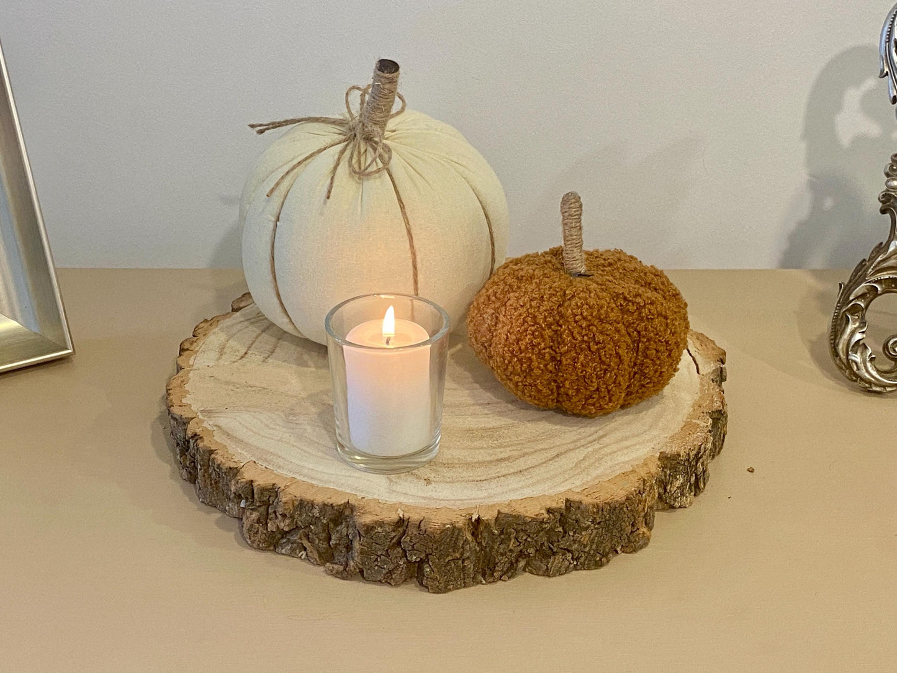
Q: Which of these two is further from the camera: the orange boucle pumpkin located at (x=578, y=325), the spot at (x=625, y=193)?
A: As for the orange boucle pumpkin located at (x=578, y=325) and the spot at (x=625, y=193), the farther away is the spot at (x=625, y=193).
Q: The white fabric pumpkin located at (x=370, y=223) is how far from the camera, in inches?
A: Along the camera's viewing axis, the white fabric pumpkin located at (x=370, y=223) is 29.0 inches out.
Q: Out of the wood log slice located at (x=450, y=501) and the spot at (x=711, y=357), which one is the farther away?
A: Between the wood log slice located at (x=450, y=501) and the spot at (x=711, y=357), the object deeper in the scene is the spot at (x=711, y=357).
Q: What depth does the camera see the glass votive candle holder located at (x=387, y=379) at, in inches?
A: The z-distance from the camera to the glass votive candle holder located at (x=387, y=379) is 26.5 inches.
Q: Please report the distance between the lens and the white candle located at (x=388, y=387). [inches]
A: The depth at the white candle located at (x=388, y=387) is 26.6 inches.
Q: How far is the spot at (x=287, y=466) from where the picture was taken, in inches?
A: The spot at (x=287, y=466) has a depth from the camera of 27.1 inches.
Q: depth of the spot at (x=303, y=179)
[inches]
A: Seen from the camera, the spot at (x=303, y=179) lies at a depth of 29.5 inches.
Q: Could you tell me how far apart the glass votive candle holder located at (x=387, y=379) and the white fabric pumpkin located at (x=370, y=223) really are, in inches?
A: The estimated distance from the white fabric pumpkin located at (x=370, y=223) to the glass votive candle holder located at (x=387, y=379) is 4.1 inches.
